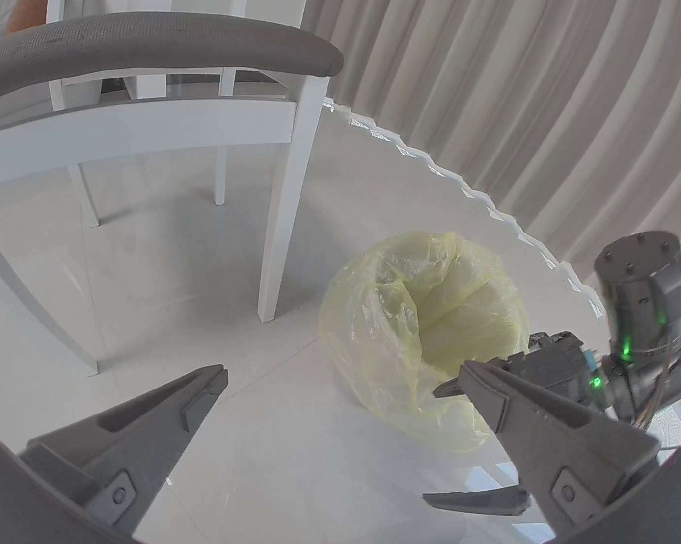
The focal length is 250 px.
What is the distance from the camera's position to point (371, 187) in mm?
942

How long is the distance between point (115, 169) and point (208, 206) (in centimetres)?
38.8

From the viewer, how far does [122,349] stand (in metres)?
0.350

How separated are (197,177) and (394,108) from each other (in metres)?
1.210

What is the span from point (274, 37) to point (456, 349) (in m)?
0.438

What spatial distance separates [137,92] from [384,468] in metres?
1.360

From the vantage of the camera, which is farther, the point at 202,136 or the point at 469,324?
the point at 469,324

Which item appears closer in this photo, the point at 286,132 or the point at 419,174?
the point at 286,132

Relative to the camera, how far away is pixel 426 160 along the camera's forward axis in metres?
1.330

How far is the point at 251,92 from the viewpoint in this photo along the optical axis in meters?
1.391

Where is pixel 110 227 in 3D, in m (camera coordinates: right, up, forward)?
(-0.562, 0.094, 0.478)

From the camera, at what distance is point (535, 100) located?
2.681 ft

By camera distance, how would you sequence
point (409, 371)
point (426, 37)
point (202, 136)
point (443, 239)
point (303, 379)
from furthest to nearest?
point (426, 37), point (303, 379), point (443, 239), point (409, 371), point (202, 136)

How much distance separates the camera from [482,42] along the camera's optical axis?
2.759ft

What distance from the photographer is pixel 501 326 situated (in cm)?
31.7

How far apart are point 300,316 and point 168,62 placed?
461 millimetres

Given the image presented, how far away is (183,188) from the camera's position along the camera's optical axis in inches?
25.05

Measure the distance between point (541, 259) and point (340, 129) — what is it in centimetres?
127.1

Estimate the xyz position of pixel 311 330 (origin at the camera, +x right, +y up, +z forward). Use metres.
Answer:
(-0.057, -0.115, 0.494)

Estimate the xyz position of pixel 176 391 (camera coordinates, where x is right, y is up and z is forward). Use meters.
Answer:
(-0.050, -0.039, 0.067)

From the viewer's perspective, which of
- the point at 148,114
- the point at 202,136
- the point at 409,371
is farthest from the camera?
the point at 409,371

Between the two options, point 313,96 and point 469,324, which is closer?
point 313,96

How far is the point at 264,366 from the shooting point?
0.425 m
